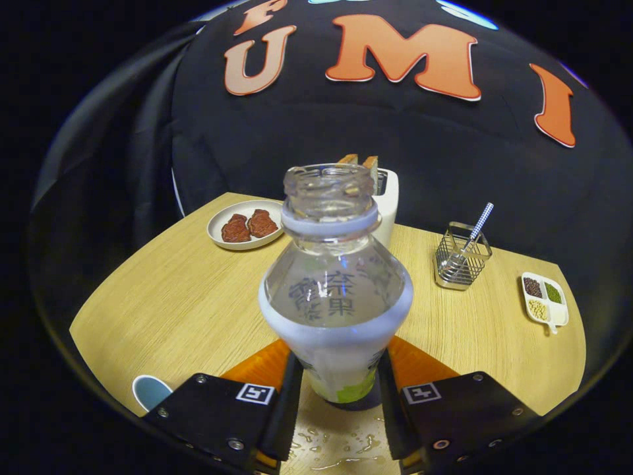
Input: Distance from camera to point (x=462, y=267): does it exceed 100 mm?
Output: Yes.
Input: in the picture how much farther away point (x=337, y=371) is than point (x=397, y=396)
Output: 25 mm.
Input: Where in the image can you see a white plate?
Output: (x=245, y=224)
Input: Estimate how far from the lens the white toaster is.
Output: 251 mm.
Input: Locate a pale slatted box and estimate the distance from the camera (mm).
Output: Pale slatted box not visible.
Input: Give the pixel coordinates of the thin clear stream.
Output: Not visible.
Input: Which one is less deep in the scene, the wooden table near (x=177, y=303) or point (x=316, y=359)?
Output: Point (x=316, y=359).
